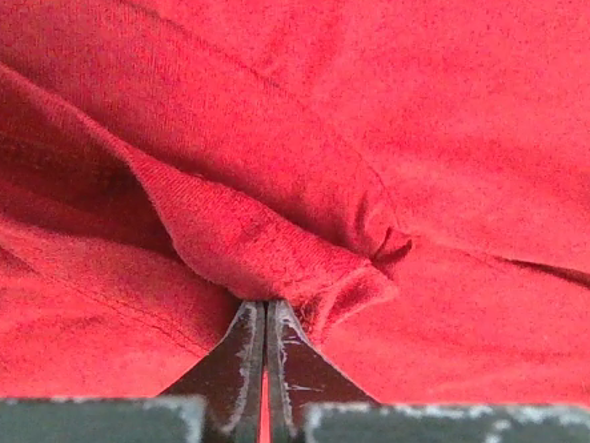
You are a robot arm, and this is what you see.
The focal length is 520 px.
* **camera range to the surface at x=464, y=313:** 8 inches
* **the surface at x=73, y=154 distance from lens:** 5 inches
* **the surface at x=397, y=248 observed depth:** 7 inches
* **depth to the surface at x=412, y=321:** 7 inches
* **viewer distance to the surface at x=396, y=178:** 6 inches
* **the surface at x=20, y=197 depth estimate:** 5 inches
